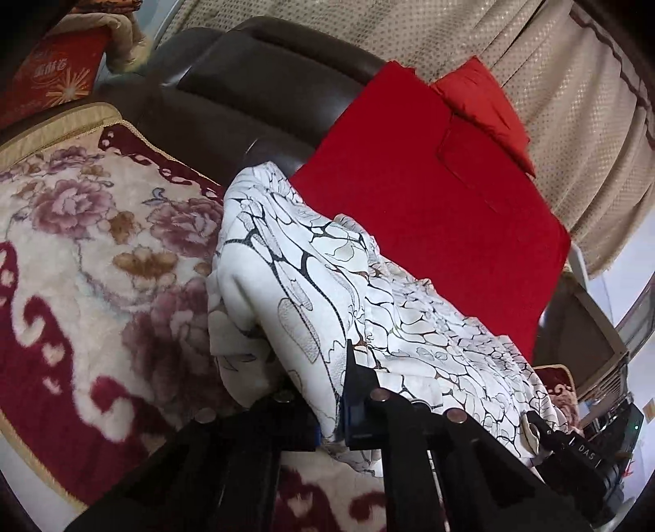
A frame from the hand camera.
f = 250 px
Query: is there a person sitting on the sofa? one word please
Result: no
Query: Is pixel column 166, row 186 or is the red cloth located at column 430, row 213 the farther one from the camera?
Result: Probably the red cloth located at column 430, row 213.
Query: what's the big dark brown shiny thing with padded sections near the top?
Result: it's a leather-look sofa.
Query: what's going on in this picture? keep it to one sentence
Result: a black gripper is reaching toward a bunched-up patterned cloth on a couch, with a floral blanket, red fabric and beige curtains around it.
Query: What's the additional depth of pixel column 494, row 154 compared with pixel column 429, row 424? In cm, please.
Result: Depth difference is 46.1 cm.
